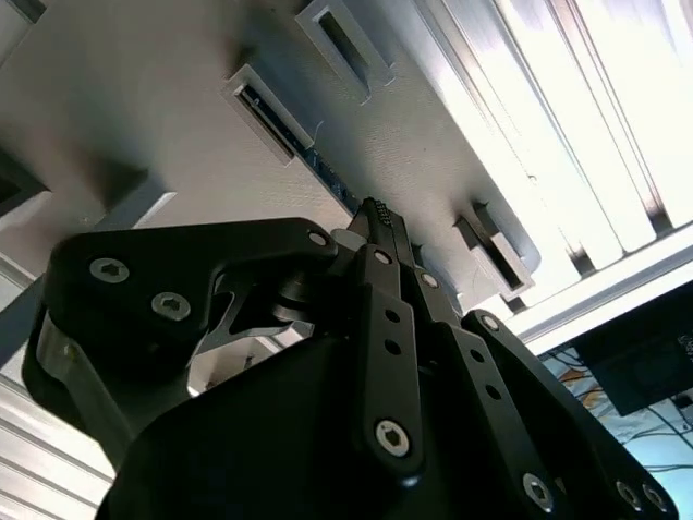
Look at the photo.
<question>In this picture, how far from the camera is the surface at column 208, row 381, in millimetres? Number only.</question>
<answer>257</answer>
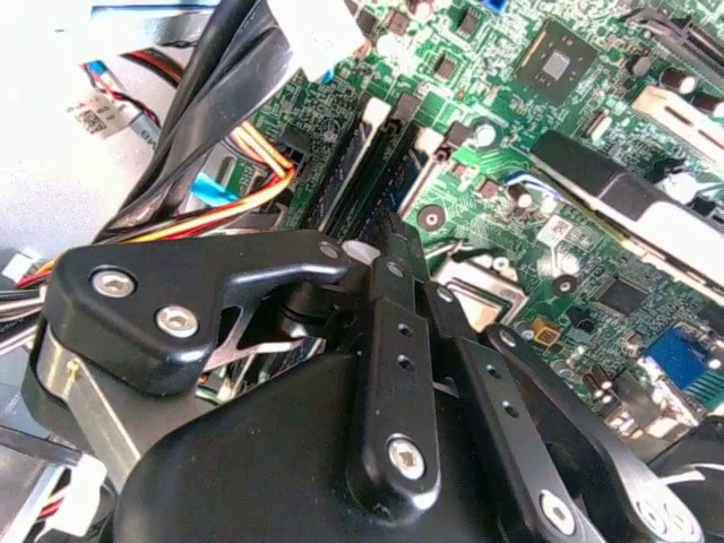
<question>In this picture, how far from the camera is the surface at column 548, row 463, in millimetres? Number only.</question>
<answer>77</answer>
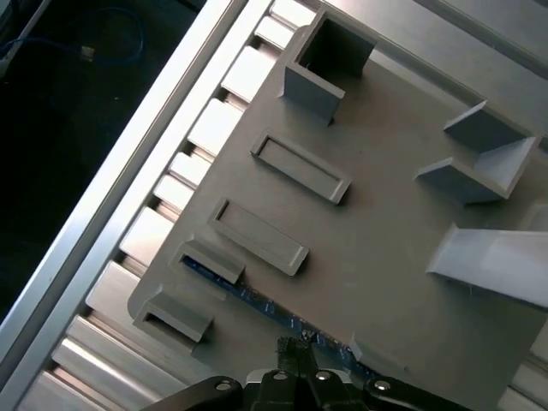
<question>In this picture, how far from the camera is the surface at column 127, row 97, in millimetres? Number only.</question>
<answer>1051</answer>
